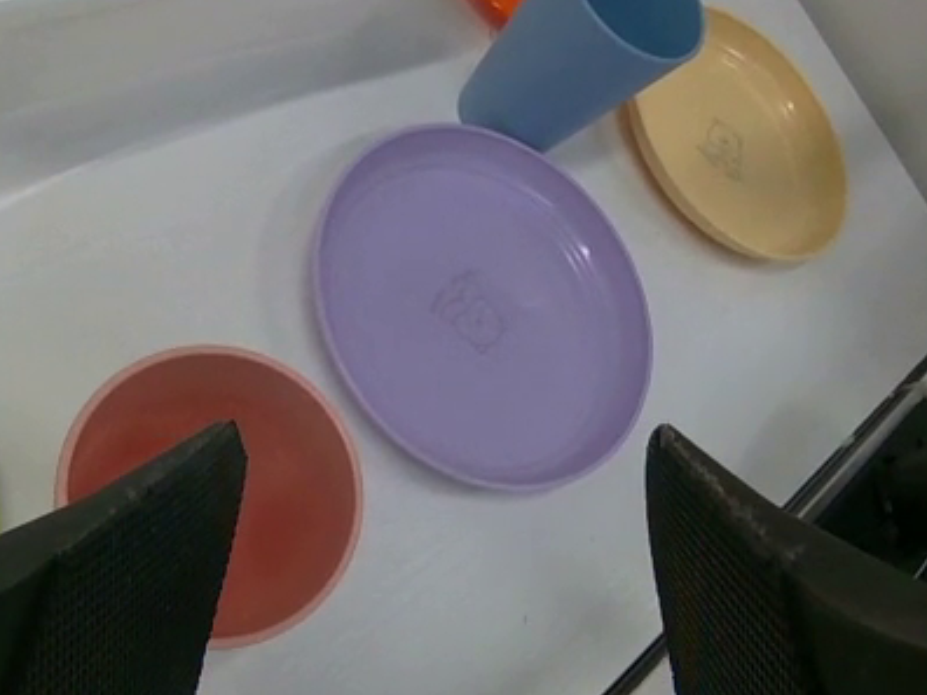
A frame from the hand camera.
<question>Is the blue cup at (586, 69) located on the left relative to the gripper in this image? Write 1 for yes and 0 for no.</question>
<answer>0</answer>
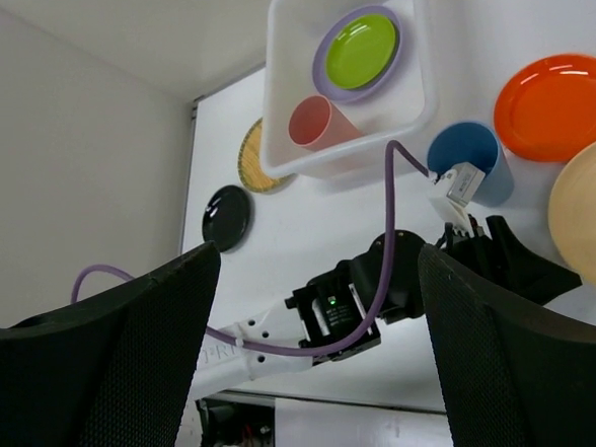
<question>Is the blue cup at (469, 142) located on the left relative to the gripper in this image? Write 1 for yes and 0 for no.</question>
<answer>0</answer>
